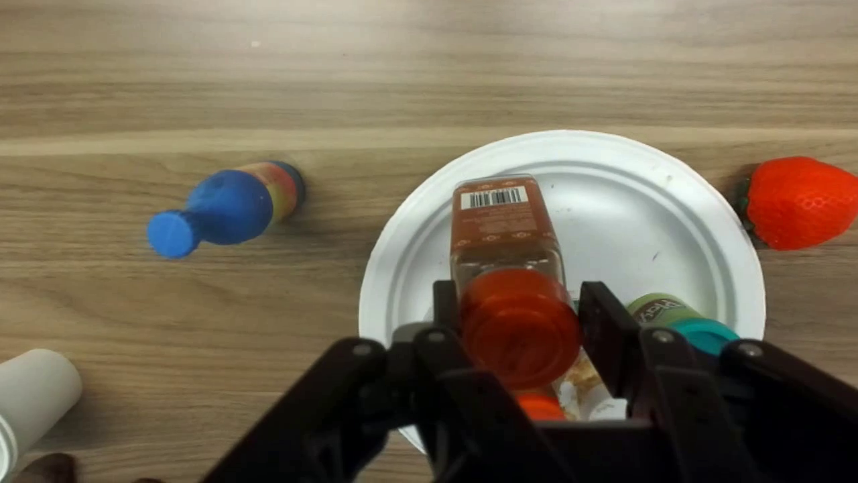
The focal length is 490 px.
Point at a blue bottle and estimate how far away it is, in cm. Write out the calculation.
Pixel: (232, 208)
Opposite edges: (216, 173), (234, 244)
Apparent size = √((234 − 216)² + (244 − 173)²) = 73 px
Physical size ≈ 3.3 cm
Distance = focal length × physical size / apparent size = 490 × 3.3 / 73 = 22.2 cm
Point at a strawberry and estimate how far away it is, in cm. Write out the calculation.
Pixel: (804, 205)
Opposite edges: (790, 157), (790, 249)
Apparent size = 249 − 157 = 92 px
Physical size ≈ 4.4 cm
Distance = focal length × physical size / apparent size = 490 × 4.4 / 92 = 23.4 cm
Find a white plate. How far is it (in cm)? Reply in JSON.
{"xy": [630, 221], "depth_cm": 27.0}
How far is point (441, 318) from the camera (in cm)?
13.8
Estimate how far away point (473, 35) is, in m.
0.251
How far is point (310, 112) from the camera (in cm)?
26.6
